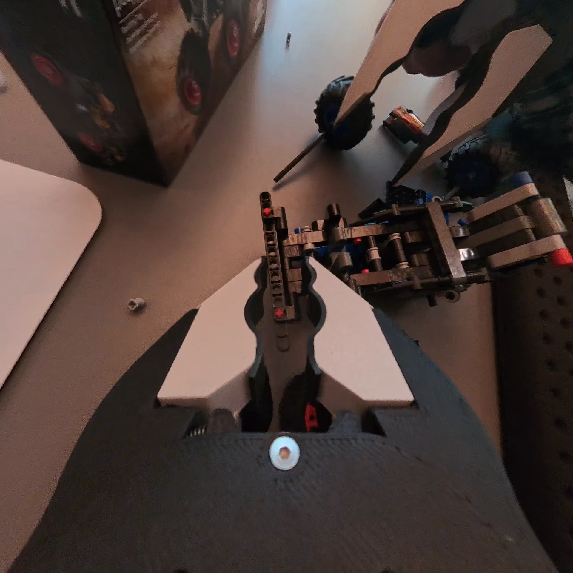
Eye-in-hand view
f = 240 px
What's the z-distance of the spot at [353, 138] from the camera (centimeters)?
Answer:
23.3 centimeters
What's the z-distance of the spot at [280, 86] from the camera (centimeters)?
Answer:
26.5 centimeters
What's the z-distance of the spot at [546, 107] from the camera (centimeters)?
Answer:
24.7 centimeters
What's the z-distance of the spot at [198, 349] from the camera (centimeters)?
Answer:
7.7 centimeters
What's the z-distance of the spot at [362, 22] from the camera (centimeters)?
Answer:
34.3 centimeters
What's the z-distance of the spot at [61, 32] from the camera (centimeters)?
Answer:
11.0 centimeters
